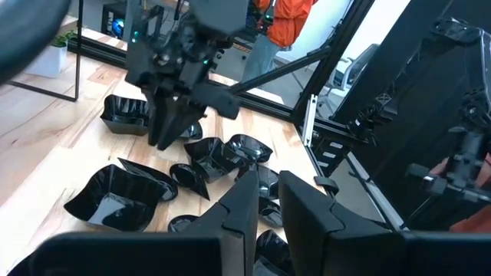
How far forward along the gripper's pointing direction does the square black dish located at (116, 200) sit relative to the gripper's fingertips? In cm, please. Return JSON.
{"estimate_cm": 18.6}
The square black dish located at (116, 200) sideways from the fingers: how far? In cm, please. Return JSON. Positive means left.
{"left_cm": 18.5}
